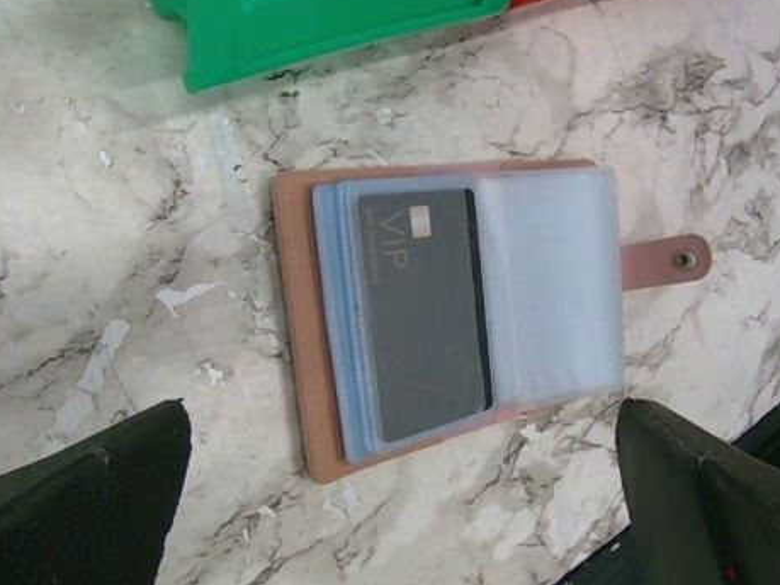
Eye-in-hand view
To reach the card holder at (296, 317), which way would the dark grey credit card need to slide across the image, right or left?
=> left
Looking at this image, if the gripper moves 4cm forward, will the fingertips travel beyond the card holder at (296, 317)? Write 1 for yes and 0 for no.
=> 0
